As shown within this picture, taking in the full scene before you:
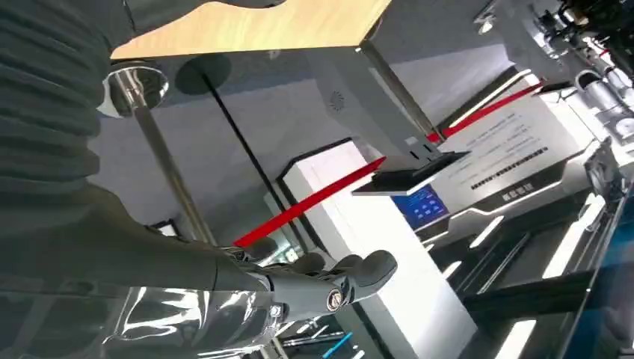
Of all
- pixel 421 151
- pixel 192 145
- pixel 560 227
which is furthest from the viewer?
pixel 560 227

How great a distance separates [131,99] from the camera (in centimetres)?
143.0

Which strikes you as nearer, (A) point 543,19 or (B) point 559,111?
(A) point 543,19

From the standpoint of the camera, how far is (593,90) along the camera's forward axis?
1572 mm

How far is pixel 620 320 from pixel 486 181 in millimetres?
4771

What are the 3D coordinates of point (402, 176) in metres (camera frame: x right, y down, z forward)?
(0.342, -0.025, 1.303)

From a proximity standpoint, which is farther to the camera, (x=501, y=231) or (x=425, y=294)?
(x=501, y=231)

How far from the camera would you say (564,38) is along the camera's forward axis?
163.5 cm

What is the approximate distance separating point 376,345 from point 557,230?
432.2 cm

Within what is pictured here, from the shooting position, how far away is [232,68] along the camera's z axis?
1716 millimetres

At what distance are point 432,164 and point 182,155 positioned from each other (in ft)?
5.620

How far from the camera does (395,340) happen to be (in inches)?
133.87

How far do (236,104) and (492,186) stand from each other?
7069 mm

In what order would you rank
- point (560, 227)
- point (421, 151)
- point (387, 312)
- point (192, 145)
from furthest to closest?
point (560, 227), point (387, 312), point (192, 145), point (421, 151)

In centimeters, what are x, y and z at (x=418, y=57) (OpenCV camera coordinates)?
(97.8, -121.0, 312.9)

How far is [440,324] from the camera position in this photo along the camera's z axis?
352.2 cm

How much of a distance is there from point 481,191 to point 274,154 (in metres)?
6.176

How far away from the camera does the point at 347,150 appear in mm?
4125

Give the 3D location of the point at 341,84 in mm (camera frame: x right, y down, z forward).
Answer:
(104, -431, 1428)

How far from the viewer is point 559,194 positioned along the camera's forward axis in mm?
6592

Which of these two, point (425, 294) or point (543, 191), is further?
point (543, 191)

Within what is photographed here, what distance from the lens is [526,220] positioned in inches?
268.76

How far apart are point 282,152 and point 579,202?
241.70 inches
